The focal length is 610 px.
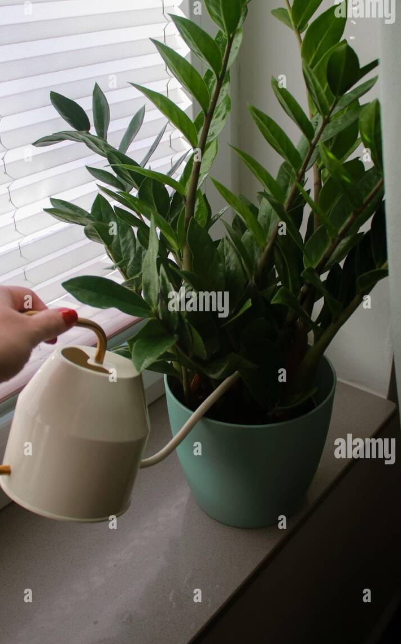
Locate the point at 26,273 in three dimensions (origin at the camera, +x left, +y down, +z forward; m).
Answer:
(0.22, -0.06, 0.79)

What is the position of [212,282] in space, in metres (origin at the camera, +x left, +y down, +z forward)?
(-0.01, -0.04, 0.61)

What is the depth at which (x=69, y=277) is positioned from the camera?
85 cm

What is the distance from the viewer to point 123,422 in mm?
500

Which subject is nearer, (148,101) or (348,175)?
(348,175)

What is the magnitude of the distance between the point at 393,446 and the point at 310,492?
28 centimetres

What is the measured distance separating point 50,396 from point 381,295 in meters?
0.63

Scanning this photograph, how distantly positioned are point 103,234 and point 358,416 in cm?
57

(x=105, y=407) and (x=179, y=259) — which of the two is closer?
(x=105, y=407)

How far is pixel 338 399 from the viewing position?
1050mm

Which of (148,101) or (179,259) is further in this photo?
(148,101)

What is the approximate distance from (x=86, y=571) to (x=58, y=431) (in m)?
0.37

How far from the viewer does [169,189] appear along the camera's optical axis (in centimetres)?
100

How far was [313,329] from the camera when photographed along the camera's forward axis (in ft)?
2.10

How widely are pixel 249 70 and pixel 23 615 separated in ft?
2.84

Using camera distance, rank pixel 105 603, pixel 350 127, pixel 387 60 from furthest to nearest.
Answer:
pixel 105 603
pixel 350 127
pixel 387 60

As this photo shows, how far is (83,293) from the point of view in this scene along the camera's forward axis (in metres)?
0.52

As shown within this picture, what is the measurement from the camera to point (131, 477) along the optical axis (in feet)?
1.73

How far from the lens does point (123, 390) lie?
0.51 metres

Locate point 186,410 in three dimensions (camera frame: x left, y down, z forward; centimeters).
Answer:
(2, 10, 66)

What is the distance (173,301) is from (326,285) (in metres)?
0.20

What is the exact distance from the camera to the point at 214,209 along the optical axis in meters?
1.05

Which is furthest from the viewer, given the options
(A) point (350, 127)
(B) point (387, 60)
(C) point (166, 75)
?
(C) point (166, 75)
